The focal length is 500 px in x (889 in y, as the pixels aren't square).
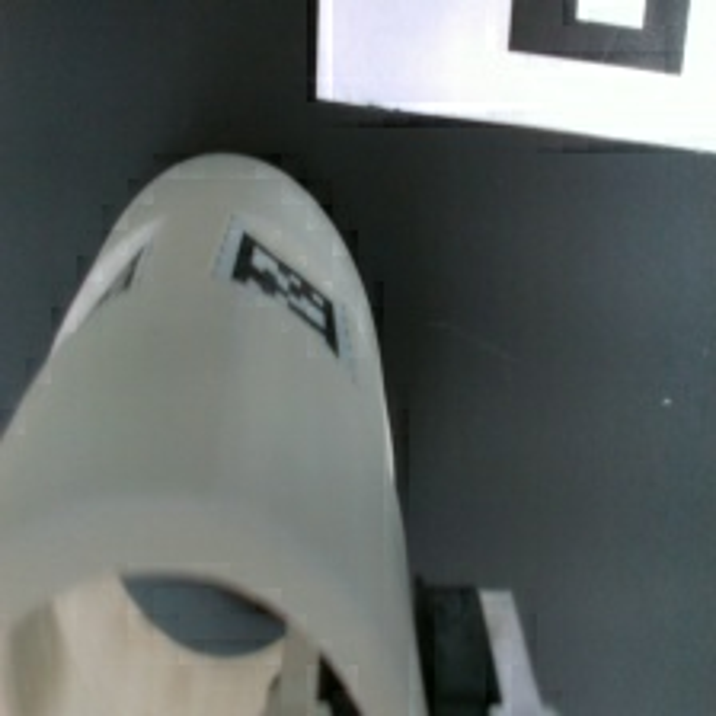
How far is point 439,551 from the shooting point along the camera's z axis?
16.1 centimetres

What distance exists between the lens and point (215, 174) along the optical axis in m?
0.107

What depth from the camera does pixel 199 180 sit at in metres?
0.104

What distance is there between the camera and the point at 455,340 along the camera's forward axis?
152 mm

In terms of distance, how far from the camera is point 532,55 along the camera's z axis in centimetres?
14.1

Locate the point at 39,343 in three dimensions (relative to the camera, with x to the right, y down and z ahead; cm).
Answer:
(-9.8, -0.1, 15.4)

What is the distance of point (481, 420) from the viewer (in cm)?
15.5

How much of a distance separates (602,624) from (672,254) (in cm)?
6.9

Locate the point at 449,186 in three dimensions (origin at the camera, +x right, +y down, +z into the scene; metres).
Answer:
(0.025, -0.027, 0.147)

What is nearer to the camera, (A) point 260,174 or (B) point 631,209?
(A) point 260,174

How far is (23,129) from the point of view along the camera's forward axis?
0.478 ft

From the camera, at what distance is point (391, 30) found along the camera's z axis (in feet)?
0.462

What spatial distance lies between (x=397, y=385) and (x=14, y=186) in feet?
0.385

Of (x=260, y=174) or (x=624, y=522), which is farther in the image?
(x=624, y=522)

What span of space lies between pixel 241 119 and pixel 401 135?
0.046 metres

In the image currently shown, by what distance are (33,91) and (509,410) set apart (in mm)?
149

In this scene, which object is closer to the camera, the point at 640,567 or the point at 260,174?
the point at 260,174

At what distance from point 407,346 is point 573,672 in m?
0.083

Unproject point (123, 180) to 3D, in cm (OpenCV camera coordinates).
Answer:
(-7.0, -2.8, 14.7)

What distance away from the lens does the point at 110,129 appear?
0.145 meters

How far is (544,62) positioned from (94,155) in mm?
129
